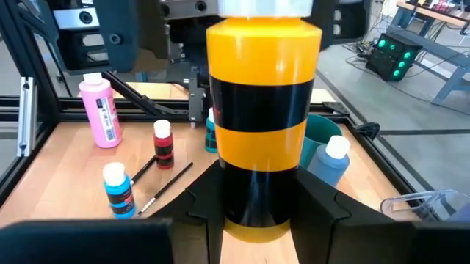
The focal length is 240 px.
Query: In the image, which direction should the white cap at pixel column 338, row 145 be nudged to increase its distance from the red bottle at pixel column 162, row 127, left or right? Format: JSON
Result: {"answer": "right"}
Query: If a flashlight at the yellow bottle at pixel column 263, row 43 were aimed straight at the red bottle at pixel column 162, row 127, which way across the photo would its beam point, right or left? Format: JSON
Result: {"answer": "left"}
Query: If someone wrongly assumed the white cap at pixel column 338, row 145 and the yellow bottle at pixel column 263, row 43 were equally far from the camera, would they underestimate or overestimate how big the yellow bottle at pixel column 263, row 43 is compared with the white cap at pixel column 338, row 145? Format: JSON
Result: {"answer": "overestimate"}
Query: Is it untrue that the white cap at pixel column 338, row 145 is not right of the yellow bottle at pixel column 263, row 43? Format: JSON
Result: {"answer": "yes"}
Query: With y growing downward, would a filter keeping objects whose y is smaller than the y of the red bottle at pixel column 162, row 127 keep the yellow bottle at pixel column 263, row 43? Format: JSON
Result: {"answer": "yes"}
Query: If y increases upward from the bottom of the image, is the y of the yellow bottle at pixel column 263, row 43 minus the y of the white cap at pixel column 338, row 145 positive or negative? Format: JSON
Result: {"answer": "positive"}
